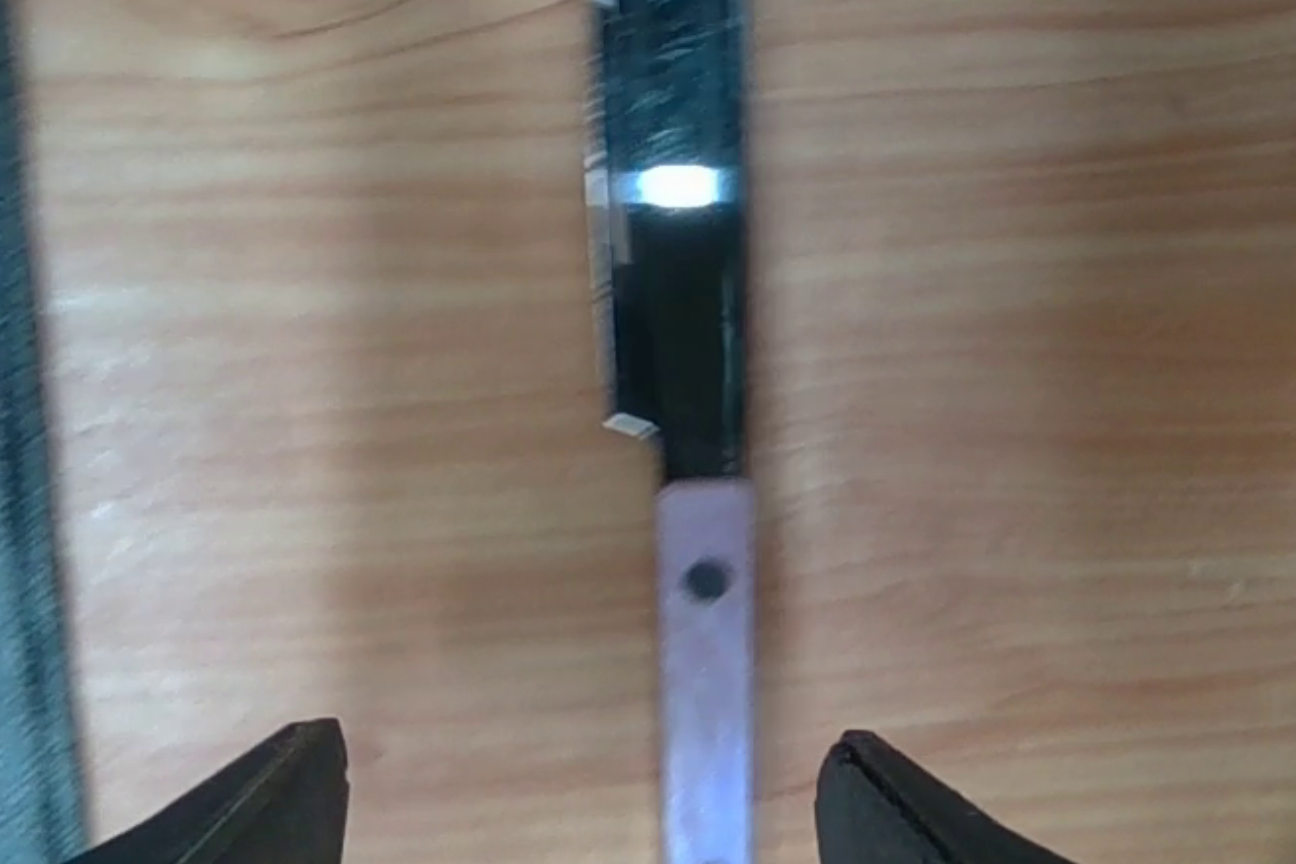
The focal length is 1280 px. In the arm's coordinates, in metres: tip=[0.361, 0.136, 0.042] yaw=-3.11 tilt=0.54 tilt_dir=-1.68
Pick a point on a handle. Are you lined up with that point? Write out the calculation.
Handle: pixel (707, 770)
Going straight down, the gripper lands at: (560, 673)
Error right in the picture ≈ 0.020 m
Error up in the picture ≈ -0.014 m
Picture right, in the arm's axes = (cos(yaw), sin(yaw)) = (cos(-3.11), sin(-3.11)) = (-1.000, -0.032)
Picture up, in the arm's axes = (-sin(yaw), cos(yaw)) = (0.032, -1.000)
Move = error right · picture right + error up · picture up = 0.020 · (-1.000, -0.032) + (-0.014) · (0.032, -1.000) = (-0.020, 0.013) m
Goal = tip + move = (0.361, 0.136) + (-0.020, 0.013) = (0.341, 0.149) m
Length of the move = √((-0.020)² + 0.013²) = 0.024 m
Lined up (within 0.02 m)? 0.024 ≥ 0.02, so no
